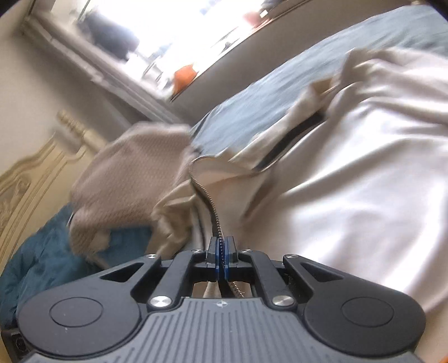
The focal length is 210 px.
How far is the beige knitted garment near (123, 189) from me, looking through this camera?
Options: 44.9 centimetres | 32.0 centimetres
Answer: 44.9 centimetres
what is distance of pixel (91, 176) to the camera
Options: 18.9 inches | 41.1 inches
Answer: 18.9 inches
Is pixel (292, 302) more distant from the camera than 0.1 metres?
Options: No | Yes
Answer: No
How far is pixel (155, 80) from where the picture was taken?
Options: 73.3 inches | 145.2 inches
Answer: 73.3 inches
